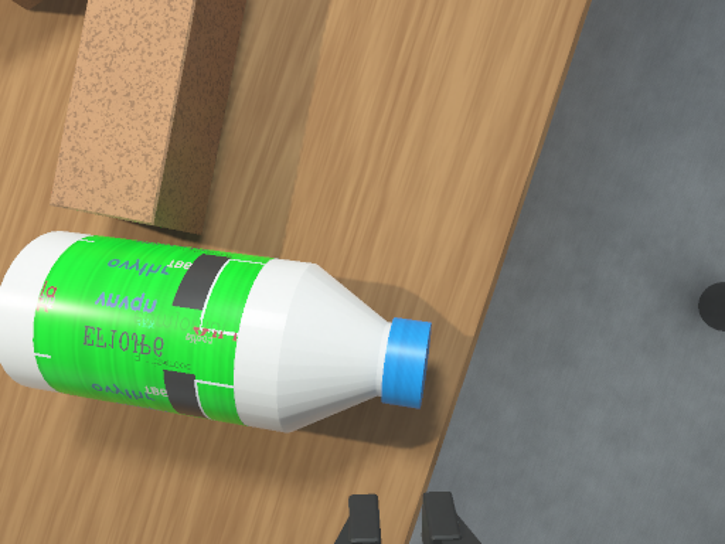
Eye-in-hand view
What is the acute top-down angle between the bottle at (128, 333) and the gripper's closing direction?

Roughly 9 degrees

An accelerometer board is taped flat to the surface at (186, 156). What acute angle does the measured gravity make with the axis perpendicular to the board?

Roughly 90 degrees

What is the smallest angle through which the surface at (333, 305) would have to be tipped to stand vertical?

Roughly 34 degrees

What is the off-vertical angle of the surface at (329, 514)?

Roughly 90 degrees

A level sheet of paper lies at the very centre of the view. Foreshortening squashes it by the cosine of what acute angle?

Roughly 9 degrees

